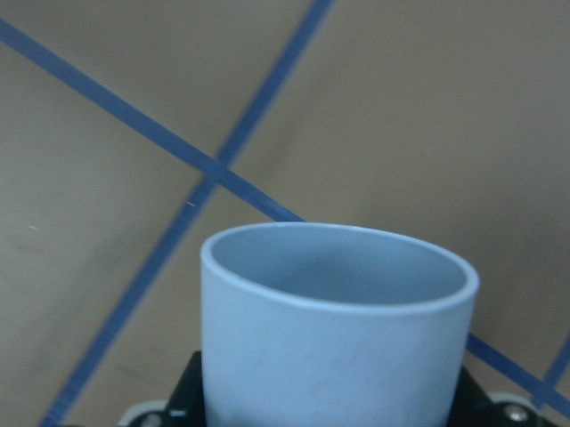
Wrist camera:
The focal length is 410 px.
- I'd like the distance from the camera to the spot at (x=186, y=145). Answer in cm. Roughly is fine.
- 23 cm
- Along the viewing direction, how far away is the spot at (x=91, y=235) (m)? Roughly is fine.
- 0.22 m
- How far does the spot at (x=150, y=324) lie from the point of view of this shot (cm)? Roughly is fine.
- 23 cm
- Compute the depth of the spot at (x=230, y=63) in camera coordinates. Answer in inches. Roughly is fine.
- 9 in
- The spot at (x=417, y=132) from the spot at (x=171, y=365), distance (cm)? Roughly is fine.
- 19 cm
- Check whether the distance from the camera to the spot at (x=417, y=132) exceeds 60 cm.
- no
